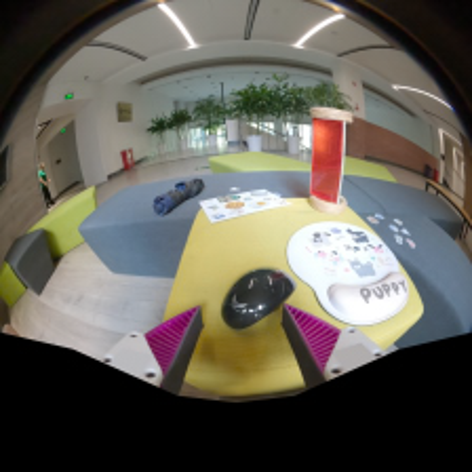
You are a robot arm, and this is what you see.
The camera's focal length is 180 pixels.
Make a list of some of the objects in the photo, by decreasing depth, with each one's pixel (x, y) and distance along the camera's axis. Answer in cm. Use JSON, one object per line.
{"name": "green potted plant", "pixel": [159, 127], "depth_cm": 510.7}
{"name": "green potted plant", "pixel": [180, 119], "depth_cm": 500.3}
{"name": "green potted plant", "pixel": [207, 112], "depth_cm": 495.5}
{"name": "red fire extinguisher box", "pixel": [127, 156], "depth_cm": 411.8}
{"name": "green potted plant", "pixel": [253, 102], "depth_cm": 298.6}
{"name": "green potted plant", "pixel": [325, 93], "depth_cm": 284.8}
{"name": "green upholstered bench", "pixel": [249, 161], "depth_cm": 116.0}
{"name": "blue folded umbrella", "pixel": [182, 190], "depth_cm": 62.1}
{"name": "white mouse pad", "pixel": [352, 274], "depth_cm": 23.7}
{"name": "black computer mouse", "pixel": [258, 293], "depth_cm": 20.5}

